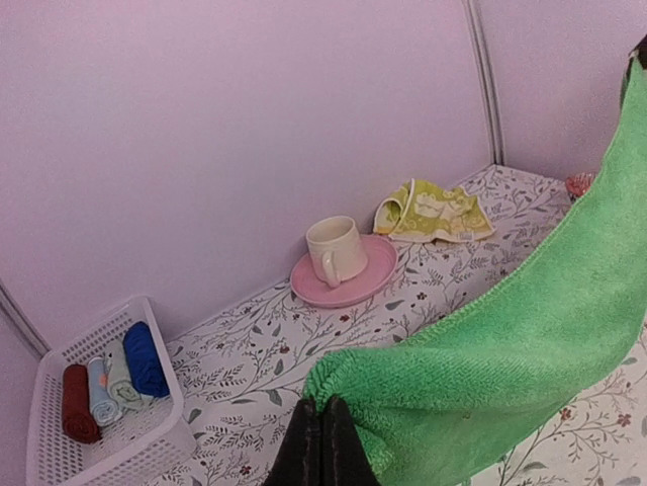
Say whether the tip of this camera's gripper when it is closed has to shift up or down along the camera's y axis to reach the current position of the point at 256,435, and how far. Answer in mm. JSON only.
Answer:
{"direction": "down", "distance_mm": 200}

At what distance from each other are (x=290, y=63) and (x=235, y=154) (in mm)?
195

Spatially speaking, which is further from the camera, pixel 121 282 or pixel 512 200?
pixel 512 200

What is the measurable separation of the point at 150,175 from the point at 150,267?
6.57 inches

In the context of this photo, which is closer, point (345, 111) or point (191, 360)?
point (191, 360)

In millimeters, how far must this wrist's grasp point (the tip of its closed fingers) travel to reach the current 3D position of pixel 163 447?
354

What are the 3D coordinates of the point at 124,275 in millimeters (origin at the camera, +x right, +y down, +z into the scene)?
(-354, 68, 554)

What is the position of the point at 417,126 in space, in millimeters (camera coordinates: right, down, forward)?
(218, -253, 732)

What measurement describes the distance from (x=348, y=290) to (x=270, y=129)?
0.316 m

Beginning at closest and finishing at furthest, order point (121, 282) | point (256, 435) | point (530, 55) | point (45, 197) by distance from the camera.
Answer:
point (256, 435) < point (45, 197) < point (121, 282) < point (530, 55)

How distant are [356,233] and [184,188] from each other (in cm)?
30.9

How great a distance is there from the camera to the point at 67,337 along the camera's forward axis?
530mm

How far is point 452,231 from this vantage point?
0.631m

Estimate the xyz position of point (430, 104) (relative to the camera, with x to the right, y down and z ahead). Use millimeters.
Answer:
(254, -308, 731)

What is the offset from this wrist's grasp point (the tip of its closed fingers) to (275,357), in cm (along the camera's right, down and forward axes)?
(-6.9, 13.1, 40.9)

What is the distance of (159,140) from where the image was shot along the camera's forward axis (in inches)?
20.29

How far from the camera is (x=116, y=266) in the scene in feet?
1.785

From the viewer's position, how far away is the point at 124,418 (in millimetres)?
444

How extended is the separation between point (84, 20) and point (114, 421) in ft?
2.133

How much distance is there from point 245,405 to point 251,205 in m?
0.351

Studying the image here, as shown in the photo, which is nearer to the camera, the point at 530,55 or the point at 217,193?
the point at 217,193

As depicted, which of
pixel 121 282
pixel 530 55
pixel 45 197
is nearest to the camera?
pixel 45 197

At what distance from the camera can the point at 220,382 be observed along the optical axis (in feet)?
1.591

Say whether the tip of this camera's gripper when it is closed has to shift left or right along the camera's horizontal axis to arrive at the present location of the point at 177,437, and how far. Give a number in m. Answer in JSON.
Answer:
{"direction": "left", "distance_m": 0.170}

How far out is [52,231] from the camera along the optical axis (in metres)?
0.471

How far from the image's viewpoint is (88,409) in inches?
16.20

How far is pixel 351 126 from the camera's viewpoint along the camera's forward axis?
0.662m
